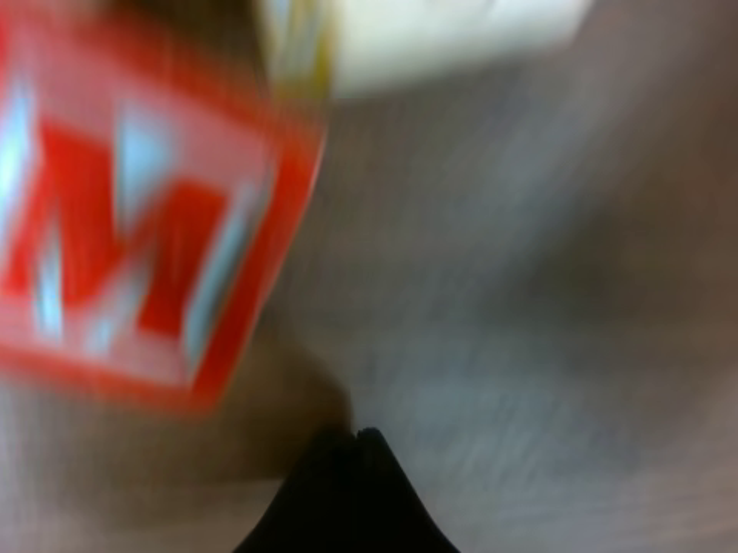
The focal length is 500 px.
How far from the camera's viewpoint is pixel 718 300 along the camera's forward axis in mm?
128

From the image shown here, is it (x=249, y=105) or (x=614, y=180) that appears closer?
(x=249, y=105)

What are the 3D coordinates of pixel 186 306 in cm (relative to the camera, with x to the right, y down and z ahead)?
(-2.8, 0.5, 7.5)

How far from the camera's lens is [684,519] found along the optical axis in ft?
0.522

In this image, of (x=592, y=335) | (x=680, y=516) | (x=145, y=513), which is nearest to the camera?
(x=145, y=513)

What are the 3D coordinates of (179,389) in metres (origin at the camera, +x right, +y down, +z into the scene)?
(-0.031, 0.018, 0.080)

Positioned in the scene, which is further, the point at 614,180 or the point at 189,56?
the point at 614,180

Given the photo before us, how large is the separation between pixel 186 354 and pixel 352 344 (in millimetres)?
29

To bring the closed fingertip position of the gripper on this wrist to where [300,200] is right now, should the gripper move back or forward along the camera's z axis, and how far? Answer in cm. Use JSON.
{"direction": "back", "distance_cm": 1.7}

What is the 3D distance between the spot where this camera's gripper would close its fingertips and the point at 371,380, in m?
0.015

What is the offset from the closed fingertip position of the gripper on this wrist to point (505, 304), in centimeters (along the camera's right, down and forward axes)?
(3.2, -2.8, 0.7)

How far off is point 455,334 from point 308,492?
0.045m

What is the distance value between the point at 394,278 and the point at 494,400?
40mm

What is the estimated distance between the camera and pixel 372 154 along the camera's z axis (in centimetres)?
8.1

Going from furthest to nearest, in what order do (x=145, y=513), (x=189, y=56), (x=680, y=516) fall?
(x=680, y=516)
(x=145, y=513)
(x=189, y=56)

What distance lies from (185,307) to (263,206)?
0.020 m

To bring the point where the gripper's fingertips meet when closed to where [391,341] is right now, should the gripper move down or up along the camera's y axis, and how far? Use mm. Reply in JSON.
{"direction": "up", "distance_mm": 22}

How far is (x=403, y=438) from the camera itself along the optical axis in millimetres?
103

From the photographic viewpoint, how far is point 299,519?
2.38 inches

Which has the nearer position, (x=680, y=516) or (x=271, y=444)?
(x=271, y=444)

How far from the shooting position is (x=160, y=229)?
0.227 ft

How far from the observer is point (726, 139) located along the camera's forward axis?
0.110m

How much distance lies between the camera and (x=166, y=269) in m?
0.072

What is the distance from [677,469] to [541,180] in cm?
10.7

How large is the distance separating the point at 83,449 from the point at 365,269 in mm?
55

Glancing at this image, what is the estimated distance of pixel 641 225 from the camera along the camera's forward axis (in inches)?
4.29

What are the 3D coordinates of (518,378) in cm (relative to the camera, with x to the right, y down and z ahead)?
(3.3, 2.2, 11.0)
